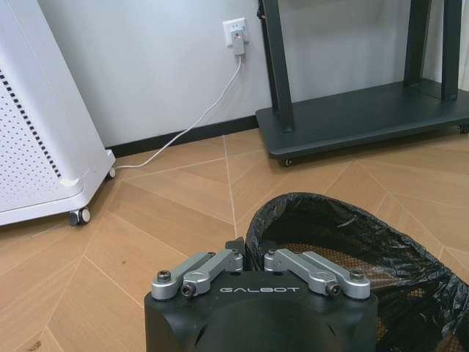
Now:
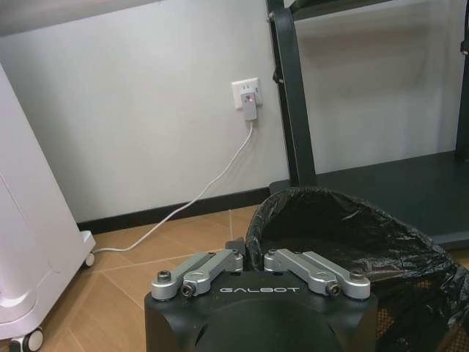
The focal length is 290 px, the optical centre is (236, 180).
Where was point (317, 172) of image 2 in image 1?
[294, 101]
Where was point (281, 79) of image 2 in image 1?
[263, 15]
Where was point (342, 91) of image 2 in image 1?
[314, 29]
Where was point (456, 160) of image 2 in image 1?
[404, 87]
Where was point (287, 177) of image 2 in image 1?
[270, 105]
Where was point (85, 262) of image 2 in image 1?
[109, 173]
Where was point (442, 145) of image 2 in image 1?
[397, 75]
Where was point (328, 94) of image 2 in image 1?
[303, 32]
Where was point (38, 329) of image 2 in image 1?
[86, 208]
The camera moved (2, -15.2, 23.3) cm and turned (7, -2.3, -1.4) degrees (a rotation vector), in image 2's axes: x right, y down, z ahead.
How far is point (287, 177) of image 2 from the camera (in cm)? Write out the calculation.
Match in image 1: (270, 105)
Lens distortion: small
With the camera's turn undone = (270, 105) rotated by (-7, 2.3, 1.4) degrees = (282, 142)
Disparity in y = 142 - 177 = -35 px
Pixels from centre = 142 - 180 = -38 px
Depth = (focal length · move down - pixels from centre · move ahead) / disparity = (290 · (-15.2) - (-38) · 23.3) / (-35) = (-4408 - (-885.4)) / (-35) = -3522.6 / (-35) = 100.6 cm
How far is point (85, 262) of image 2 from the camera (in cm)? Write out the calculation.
Match in image 1: (109, 173)
Lens distortion: small
With the camera's turn undone = (109, 173) rotated by (-7, 2.3, 1.4) degrees = (122, 205)
Disparity in y = 205 - 262 = -57 px
Pixels from centre = 205 - 180 = 25 px
Depth = (focal length · move down - pixels from centre · move ahead) / disparity = (290 · (-15.2) - 25 · 23.3) / (-57) = (-4408 - 582.5) / (-57) = -4990.5 / (-57) = 87.6 cm
